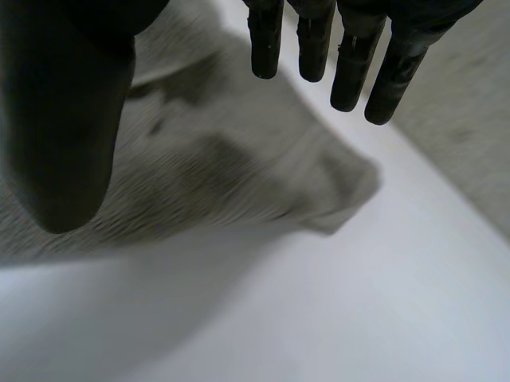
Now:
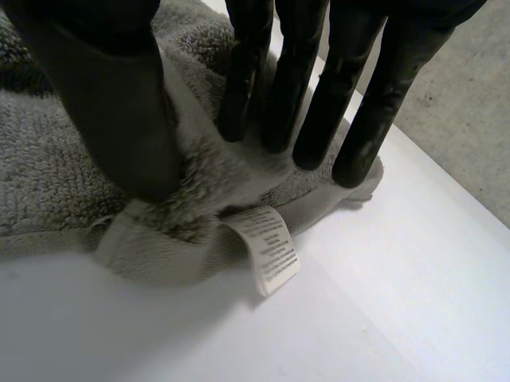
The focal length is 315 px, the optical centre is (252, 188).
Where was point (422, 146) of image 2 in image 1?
[455, 182]
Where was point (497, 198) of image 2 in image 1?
out of view
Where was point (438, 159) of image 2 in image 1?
[471, 198]
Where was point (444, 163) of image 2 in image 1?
[477, 203]
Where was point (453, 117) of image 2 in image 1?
[492, 155]
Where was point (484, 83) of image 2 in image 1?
out of view
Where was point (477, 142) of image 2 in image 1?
out of view
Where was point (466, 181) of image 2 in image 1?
[501, 225]
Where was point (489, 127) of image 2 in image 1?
out of view
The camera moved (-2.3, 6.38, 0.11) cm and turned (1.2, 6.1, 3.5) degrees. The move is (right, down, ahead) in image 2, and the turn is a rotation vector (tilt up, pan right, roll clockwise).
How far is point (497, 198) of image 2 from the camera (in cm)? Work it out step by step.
Same point in image 1: out of view, so can't triangulate
Estimated depth ≈ 57.0 cm
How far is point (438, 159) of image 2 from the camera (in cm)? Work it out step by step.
Same point in image 1: (471, 198)
Lens distortion: small
Without the rotation = (471, 198) rotated by (-1.2, -6.1, -3.5) degrees = (425, 192)
Disparity in y = 192 - 159 = 33 px
Pixels from centre = 192 - 188 = 4 px
Depth = (focal length × move down - pixels from centre × move ahead) / disparity = (315 × 6.38 - 4 × 0.11) / 33 = (2009.7 - 0.44) / 33 = 2009.26 / 33 = 60.9 cm
